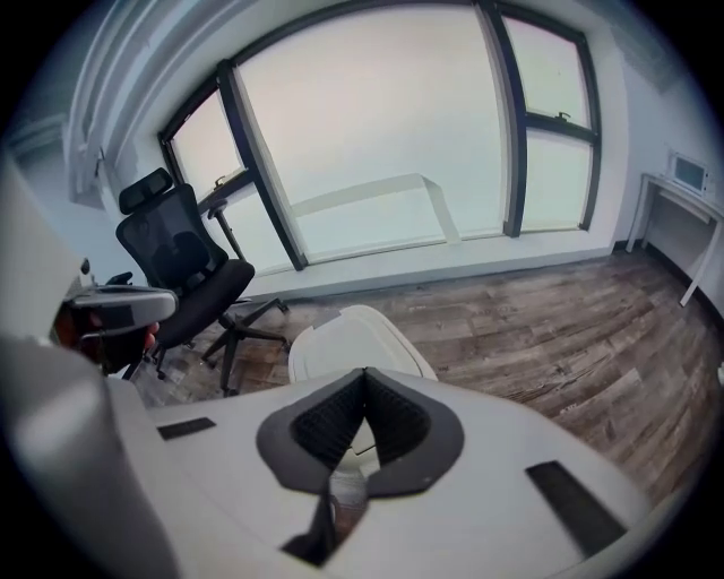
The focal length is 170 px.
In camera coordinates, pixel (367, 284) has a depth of 106 cm.
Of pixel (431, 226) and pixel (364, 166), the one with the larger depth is pixel (431, 226).
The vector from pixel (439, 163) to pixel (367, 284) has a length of 90 cm.
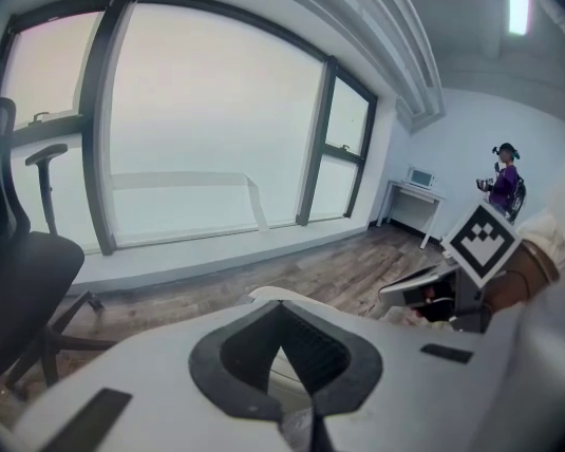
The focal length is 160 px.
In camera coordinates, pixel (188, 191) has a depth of 99 cm.
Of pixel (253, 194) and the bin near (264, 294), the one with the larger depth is pixel (253, 194).
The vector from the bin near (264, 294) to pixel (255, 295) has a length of 2 cm.
